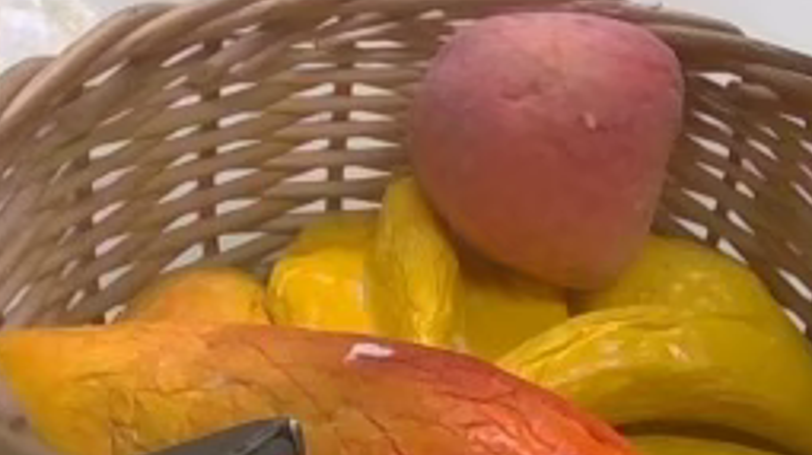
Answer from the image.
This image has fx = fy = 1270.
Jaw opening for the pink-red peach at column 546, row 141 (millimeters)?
It's about 60 millimeters across.

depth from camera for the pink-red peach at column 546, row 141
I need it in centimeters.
About 25.8 centimeters from the camera.

